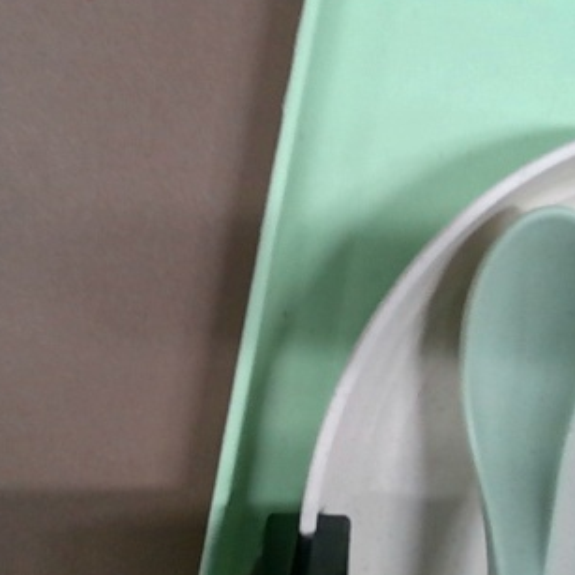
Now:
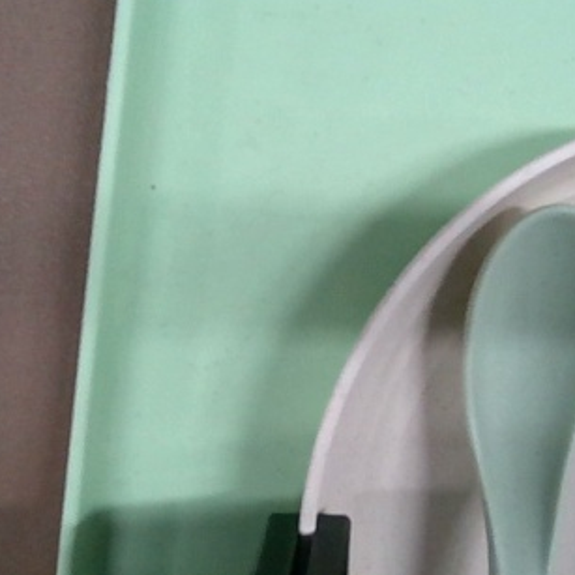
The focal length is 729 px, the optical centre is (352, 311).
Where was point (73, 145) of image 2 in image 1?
[218, 278]
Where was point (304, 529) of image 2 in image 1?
on the gripper
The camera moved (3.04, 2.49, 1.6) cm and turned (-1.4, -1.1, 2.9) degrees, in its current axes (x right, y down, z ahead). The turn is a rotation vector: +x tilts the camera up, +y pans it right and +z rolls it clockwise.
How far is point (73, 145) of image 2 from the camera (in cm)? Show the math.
In image 1: (218, 278)
Lens distortion: small
Corrected for the turn = (218, 278) rotated by (1.4, 1.1, -2.9) degrees = (230, 267)
Shift in x = 230 - 73 = 157 px
Pixels from centre = 230 - 352 = -122 px
Depth = (focal length * move right - pixels from centre * move ahead) / shift = (729 * 3.04 - (-122) * 1.6) / 157 = (2216.16 - (-195.2)) / 157 = 2411.36 / 157 = 15.4 cm
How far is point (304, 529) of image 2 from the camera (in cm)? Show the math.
In image 1: it moves with the camera, so can't triangulate
Depth by eye ≈ 14.8 cm
